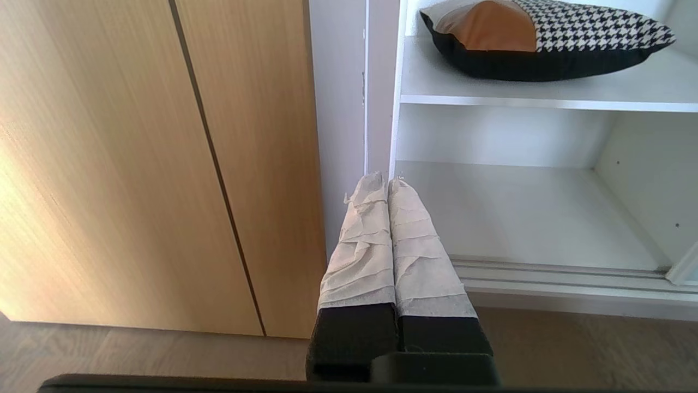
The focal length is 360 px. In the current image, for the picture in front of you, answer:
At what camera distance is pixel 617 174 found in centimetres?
119.8

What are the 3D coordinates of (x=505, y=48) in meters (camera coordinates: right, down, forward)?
(0.322, -0.314, 0.725)

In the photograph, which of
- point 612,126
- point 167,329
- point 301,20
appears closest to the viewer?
point 301,20

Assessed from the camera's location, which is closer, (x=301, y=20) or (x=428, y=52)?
(x=301, y=20)

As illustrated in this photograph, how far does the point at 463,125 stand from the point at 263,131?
92.4 centimetres

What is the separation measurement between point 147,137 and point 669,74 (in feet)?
3.536

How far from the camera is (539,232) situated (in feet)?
3.534

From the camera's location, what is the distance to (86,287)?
0.797m

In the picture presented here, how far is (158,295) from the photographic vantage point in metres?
0.792

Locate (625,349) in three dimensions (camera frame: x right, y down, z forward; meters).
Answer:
(0.683, 0.364, 0.869)

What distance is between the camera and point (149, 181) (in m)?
0.600

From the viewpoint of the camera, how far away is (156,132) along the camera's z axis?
54.1 cm

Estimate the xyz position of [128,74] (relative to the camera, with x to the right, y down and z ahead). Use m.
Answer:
(-0.301, -0.175, 0.488)

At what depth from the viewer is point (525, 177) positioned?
4.240 ft

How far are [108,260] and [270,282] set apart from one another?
0.337 meters

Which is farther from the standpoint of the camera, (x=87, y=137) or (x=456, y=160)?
(x=456, y=160)

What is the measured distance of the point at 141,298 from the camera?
0.803 meters

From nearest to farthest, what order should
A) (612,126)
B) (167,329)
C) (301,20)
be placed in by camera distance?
(301,20) → (167,329) → (612,126)

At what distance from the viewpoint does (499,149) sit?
131.1cm

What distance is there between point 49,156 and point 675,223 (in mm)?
1415

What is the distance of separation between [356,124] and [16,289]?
0.864 meters

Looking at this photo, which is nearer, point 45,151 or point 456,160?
point 45,151

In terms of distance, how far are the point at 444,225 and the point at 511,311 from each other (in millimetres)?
303
